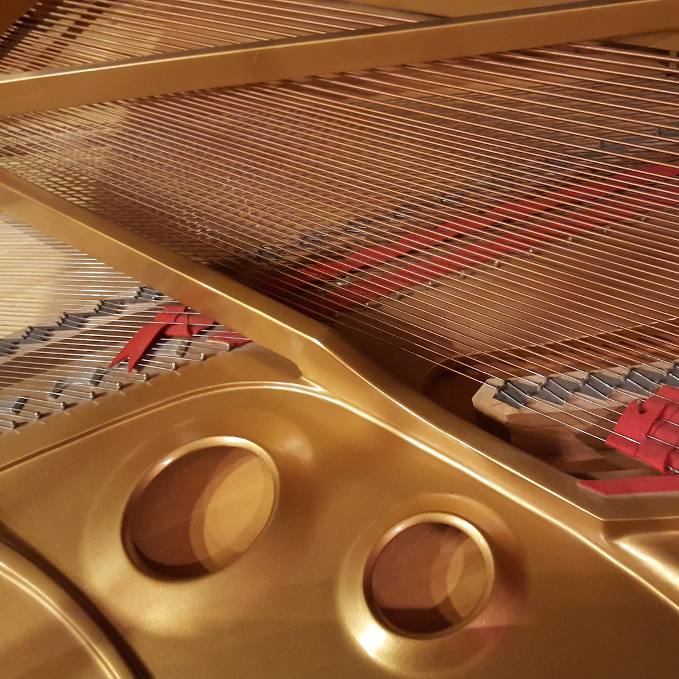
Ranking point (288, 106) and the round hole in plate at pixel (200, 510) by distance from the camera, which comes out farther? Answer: point (288, 106)
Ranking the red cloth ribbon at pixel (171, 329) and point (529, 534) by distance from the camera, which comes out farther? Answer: the red cloth ribbon at pixel (171, 329)
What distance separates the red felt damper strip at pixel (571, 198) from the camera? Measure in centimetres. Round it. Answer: about 49 centimetres
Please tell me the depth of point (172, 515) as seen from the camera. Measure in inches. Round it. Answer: about 18 inches
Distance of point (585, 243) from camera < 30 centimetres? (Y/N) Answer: N
